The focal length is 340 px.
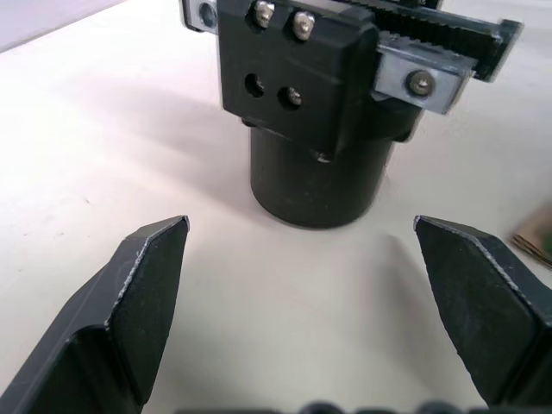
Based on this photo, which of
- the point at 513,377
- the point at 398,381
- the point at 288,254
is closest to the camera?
the point at 513,377

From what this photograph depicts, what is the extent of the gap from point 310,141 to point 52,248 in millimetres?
91

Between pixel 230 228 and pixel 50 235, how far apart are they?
60mm

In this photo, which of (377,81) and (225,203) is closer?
(377,81)

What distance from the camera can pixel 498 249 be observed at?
0.235ft

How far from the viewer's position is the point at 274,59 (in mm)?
70

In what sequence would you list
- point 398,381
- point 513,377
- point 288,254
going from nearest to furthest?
point 513,377 < point 398,381 < point 288,254

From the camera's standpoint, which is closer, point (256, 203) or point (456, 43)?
point (456, 43)

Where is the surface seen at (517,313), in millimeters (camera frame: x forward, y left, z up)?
(61, -44, -20)

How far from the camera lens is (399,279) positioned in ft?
0.343

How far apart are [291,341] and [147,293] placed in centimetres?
4.1

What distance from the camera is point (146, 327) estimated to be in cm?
6.9

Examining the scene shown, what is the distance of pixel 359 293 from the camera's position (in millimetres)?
101

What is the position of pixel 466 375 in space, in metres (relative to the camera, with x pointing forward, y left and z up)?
(0.083, -0.047, -0.042)

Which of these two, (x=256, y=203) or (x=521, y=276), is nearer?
(x=521, y=276)

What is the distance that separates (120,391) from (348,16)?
0.082 meters

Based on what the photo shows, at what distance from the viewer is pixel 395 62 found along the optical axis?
0.068 m

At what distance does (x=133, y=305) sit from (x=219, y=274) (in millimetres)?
41

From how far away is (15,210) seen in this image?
121 millimetres

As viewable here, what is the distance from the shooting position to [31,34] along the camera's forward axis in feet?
0.767

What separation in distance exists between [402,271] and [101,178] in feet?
0.378

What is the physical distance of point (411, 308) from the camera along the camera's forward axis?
3.83 inches

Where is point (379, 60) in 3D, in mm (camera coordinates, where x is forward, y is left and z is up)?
(69, -21, 29)
